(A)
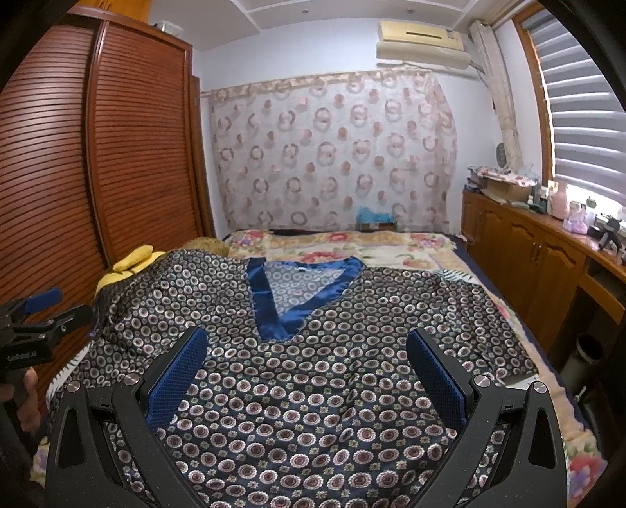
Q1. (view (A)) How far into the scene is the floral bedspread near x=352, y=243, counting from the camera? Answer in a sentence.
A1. Measured from the camera, the floral bedspread near x=352, y=243 is 1.39 metres away.

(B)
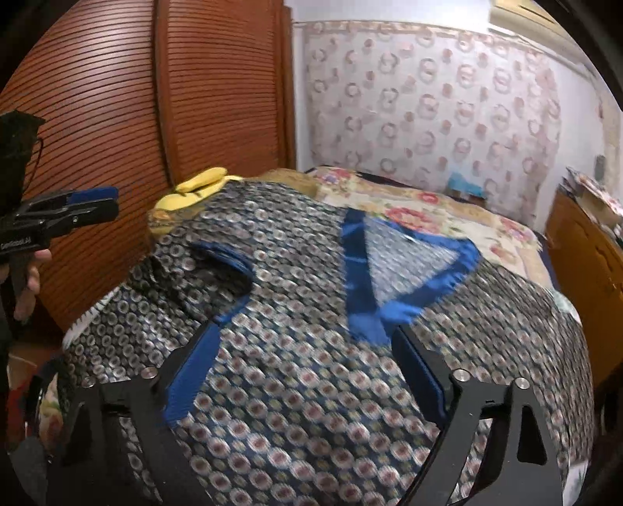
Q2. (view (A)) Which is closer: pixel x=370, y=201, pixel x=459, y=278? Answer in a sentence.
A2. Measured from the camera, the closer of pixel x=370, y=201 and pixel x=459, y=278 is pixel x=459, y=278.

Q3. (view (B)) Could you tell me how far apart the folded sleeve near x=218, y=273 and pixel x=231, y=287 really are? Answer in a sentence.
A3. As the crow flies, the folded sleeve near x=218, y=273 to pixel x=231, y=287 is 0.02 metres.

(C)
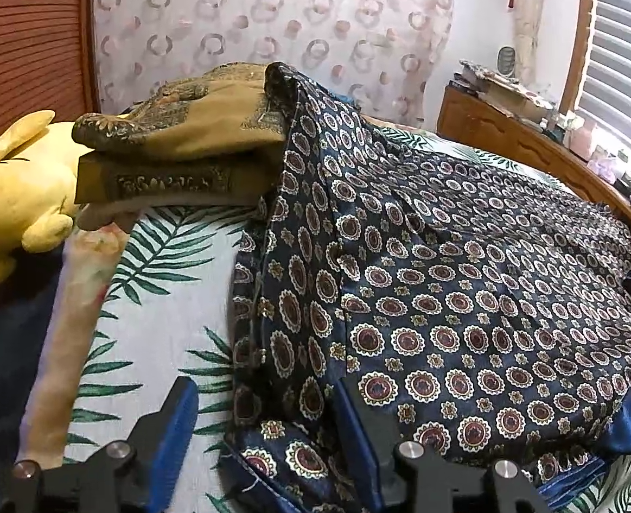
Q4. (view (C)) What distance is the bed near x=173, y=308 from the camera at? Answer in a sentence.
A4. The bed near x=173, y=308 has a depth from the camera of 0.14 metres.

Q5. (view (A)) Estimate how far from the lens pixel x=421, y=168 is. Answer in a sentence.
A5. The estimated depth of pixel x=421, y=168 from the camera is 1.86 metres.

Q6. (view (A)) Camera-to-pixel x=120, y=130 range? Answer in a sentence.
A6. Measured from the camera, pixel x=120, y=130 is 0.69 metres away.

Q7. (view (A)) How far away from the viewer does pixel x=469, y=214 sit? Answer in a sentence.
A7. The range from the camera to pixel x=469, y=214 is 1.79 metres.

